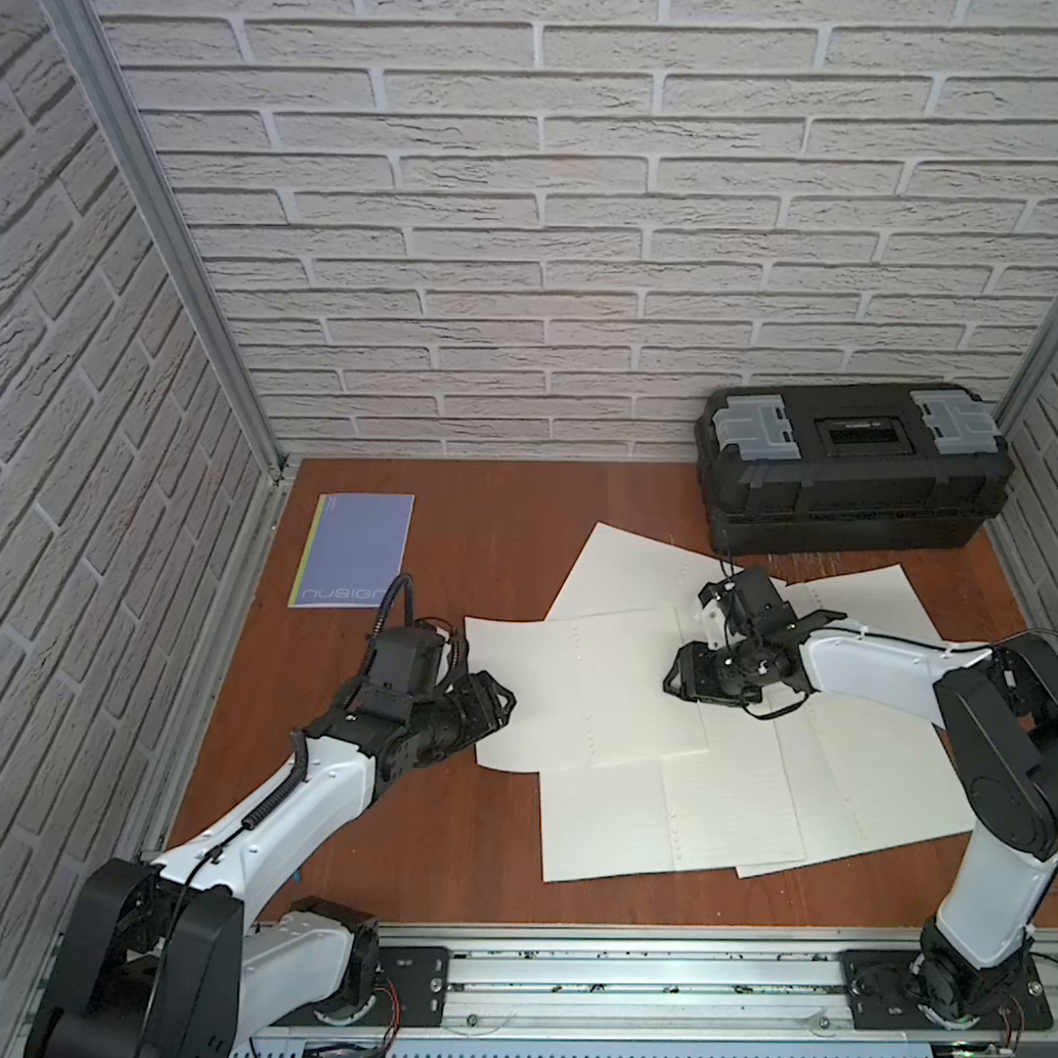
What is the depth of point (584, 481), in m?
1.229
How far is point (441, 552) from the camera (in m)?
1.114
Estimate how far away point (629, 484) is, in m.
1.193
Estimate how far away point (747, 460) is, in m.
0.994
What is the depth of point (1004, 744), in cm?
49.8
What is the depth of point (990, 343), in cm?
109.5
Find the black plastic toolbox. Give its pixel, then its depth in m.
(786, 469), 0.994 m
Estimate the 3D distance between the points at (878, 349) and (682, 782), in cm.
69.3
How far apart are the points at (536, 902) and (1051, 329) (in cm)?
102.1
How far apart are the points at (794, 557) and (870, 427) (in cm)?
21.7
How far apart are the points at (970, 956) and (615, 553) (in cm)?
65.8
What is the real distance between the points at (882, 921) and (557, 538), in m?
0.651
